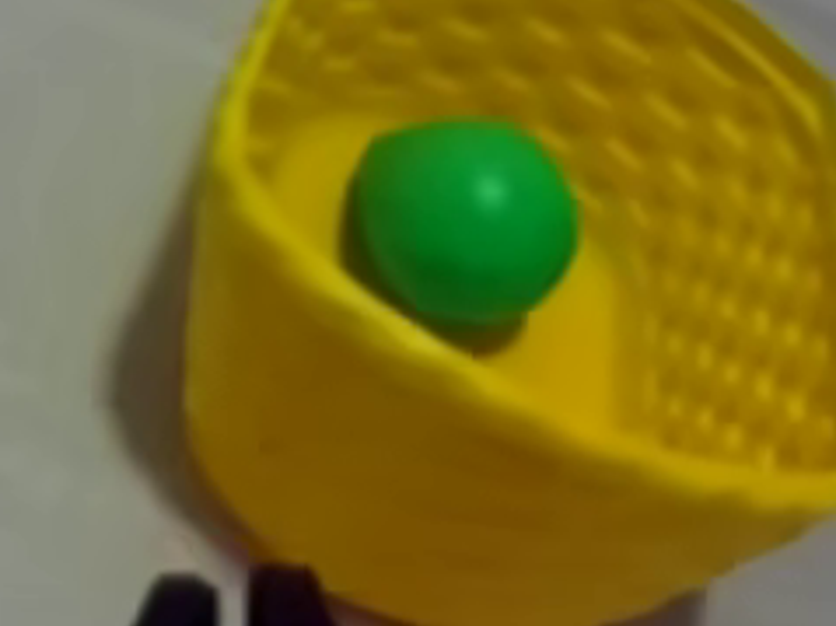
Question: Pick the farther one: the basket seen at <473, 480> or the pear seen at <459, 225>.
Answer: the pear

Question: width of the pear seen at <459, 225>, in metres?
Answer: 0.061 m

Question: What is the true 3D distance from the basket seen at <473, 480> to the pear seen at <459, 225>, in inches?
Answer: 4.4 in

